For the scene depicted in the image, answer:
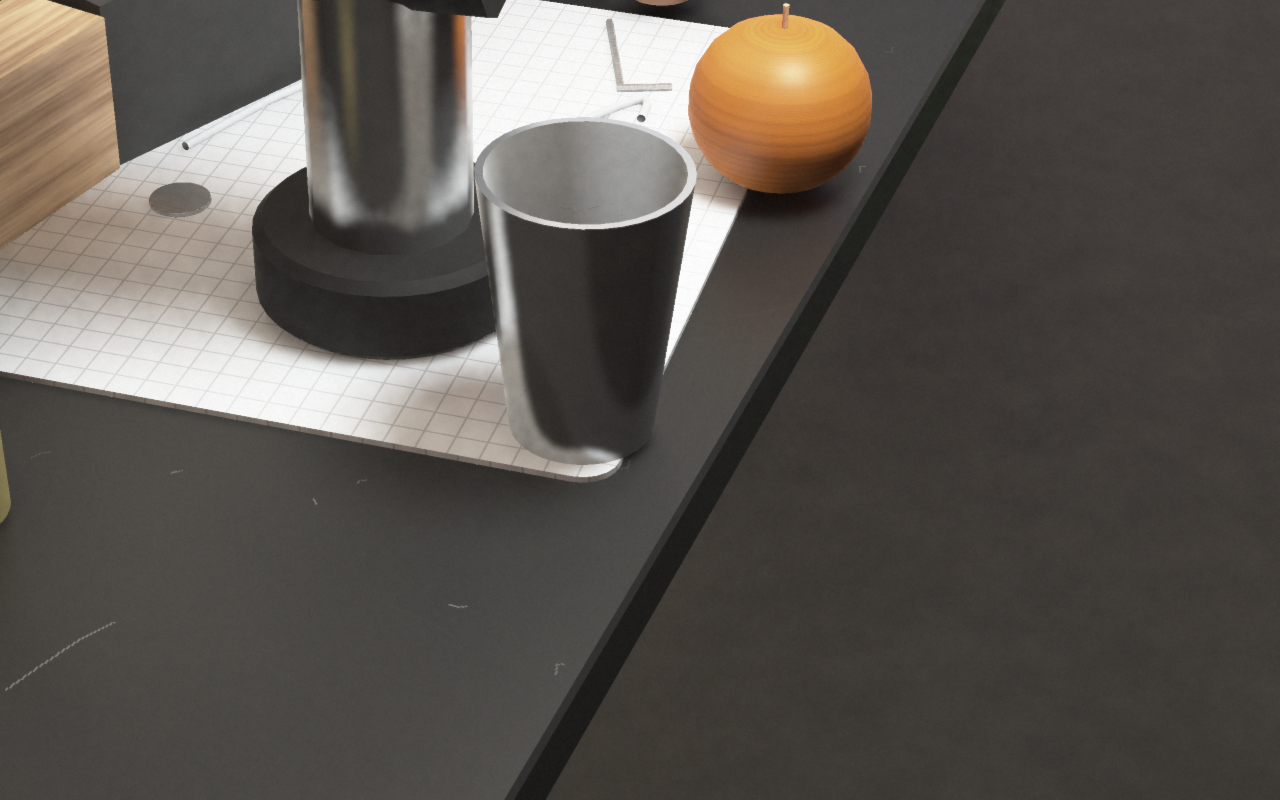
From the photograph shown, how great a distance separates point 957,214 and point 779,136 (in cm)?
165.4

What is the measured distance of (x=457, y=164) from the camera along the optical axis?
95.1 centimetres

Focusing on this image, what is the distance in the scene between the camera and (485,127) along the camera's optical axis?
1110mm

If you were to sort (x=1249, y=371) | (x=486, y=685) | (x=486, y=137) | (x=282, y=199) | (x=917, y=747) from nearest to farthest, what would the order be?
(x=486, y=685) → (x=282, y=199) → (x=486, y=137) → (x=917, y=747) → (x=1249, y=371)

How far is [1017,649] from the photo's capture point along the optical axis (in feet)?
6.852

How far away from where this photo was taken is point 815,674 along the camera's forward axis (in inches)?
80.98

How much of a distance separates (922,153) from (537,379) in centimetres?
191.9

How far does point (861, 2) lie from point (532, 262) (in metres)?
0.423

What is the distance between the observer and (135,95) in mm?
1066

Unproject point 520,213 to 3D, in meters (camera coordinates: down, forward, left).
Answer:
(-0.062, 0.847, 0.040)

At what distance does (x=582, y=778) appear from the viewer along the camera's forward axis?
195.1cm

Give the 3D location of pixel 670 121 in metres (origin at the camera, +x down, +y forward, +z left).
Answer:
(-0.123, 1.118, -0.013)

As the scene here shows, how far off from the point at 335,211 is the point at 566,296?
13.4cm

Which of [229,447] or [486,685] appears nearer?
[486,685]

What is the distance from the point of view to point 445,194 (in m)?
0.952

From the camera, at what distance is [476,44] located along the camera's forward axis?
1.173m

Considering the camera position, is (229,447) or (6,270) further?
(6,270)
